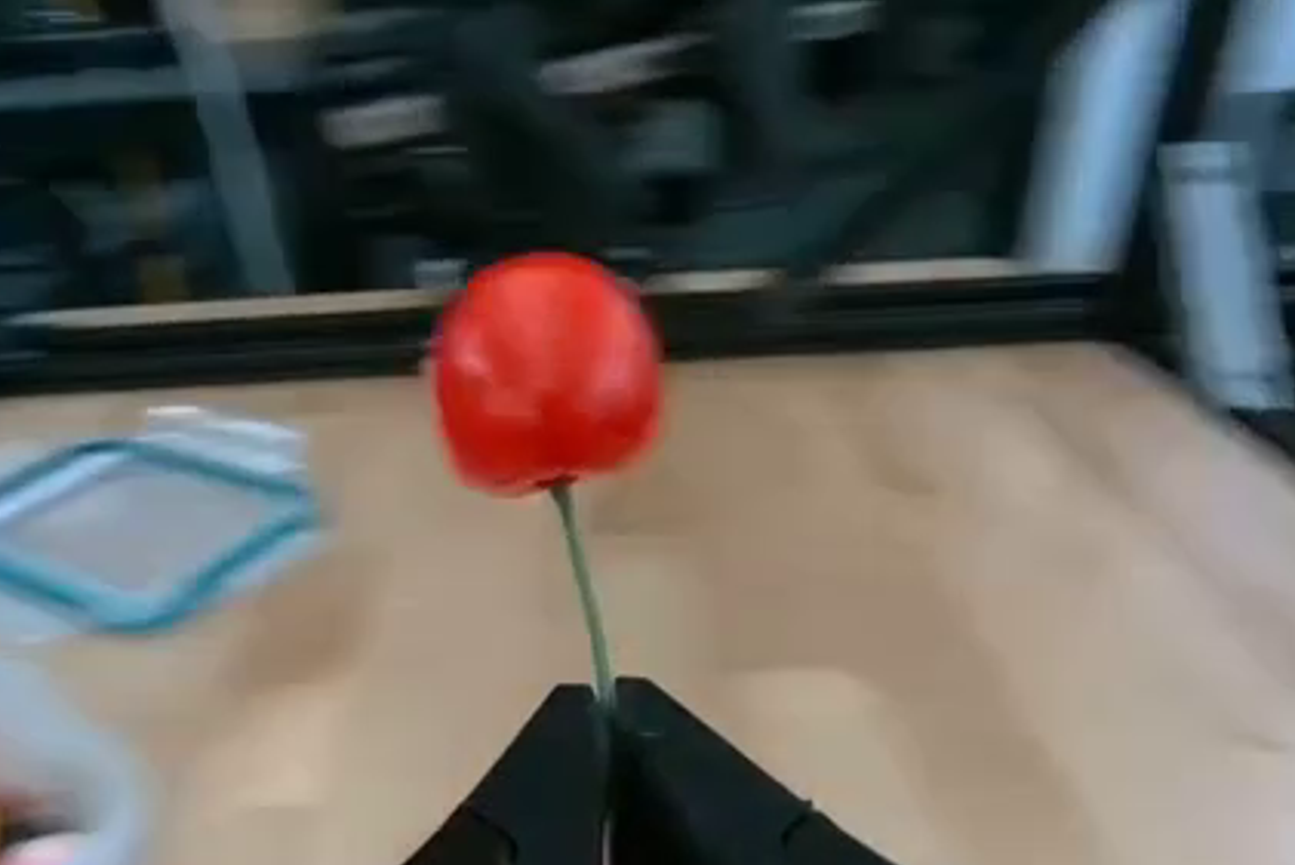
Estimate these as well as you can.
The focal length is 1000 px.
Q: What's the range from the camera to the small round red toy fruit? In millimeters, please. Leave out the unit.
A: 93
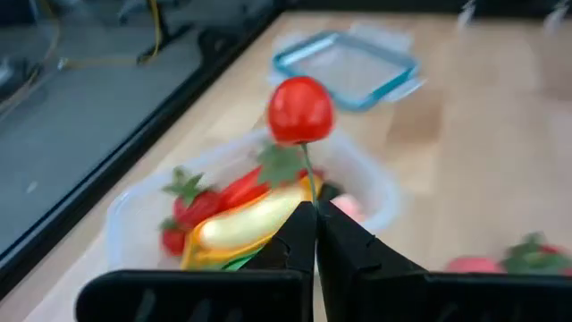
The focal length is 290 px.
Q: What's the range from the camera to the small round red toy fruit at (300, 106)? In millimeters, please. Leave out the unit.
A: 95
